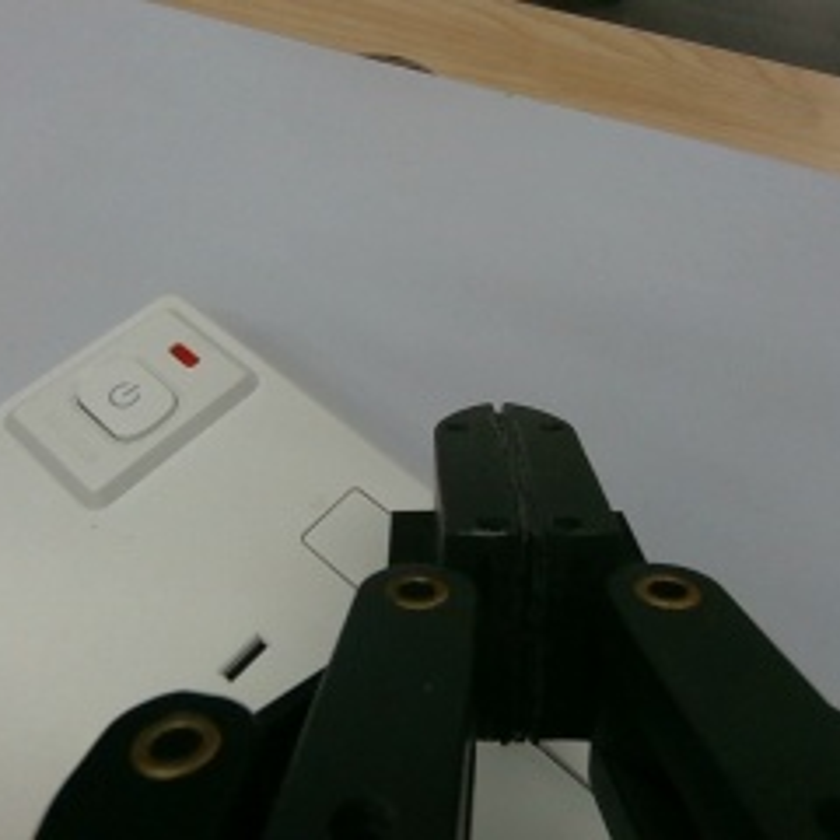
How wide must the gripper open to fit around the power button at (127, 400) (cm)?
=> 1.2 centimeters
